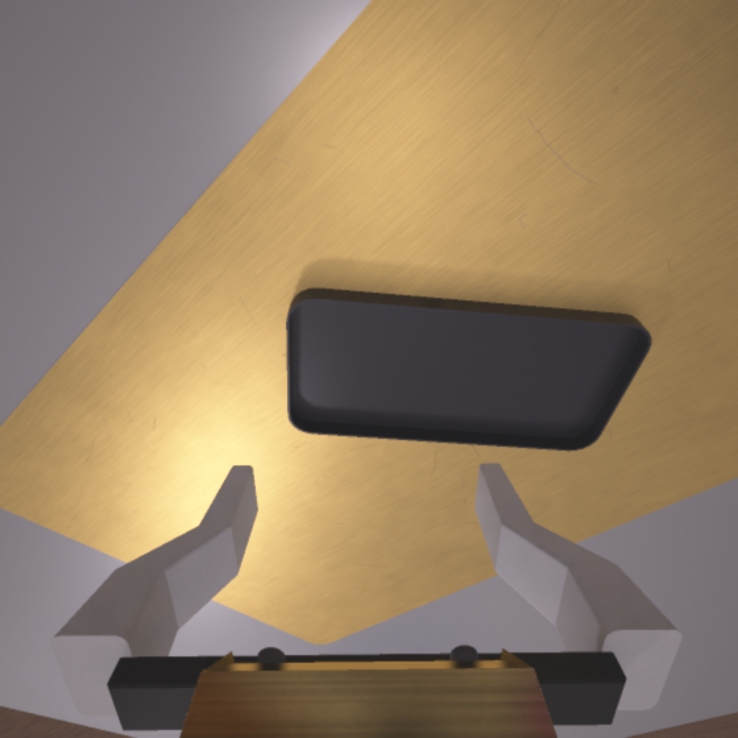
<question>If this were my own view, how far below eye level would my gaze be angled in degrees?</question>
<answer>52 deg</answer>
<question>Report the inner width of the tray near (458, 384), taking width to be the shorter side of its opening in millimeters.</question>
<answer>94 mm</answer>
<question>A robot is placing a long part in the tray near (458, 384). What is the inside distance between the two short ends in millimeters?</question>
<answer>193 mm</answer>
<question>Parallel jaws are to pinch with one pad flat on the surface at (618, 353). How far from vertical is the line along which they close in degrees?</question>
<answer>0 deg</answer>
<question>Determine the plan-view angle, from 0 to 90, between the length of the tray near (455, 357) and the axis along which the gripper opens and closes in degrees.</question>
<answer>6 deg</answer>
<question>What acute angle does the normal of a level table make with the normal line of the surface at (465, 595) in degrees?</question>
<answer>1 deg</answer>
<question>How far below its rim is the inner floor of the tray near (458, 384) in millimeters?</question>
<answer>10 mm</answer>
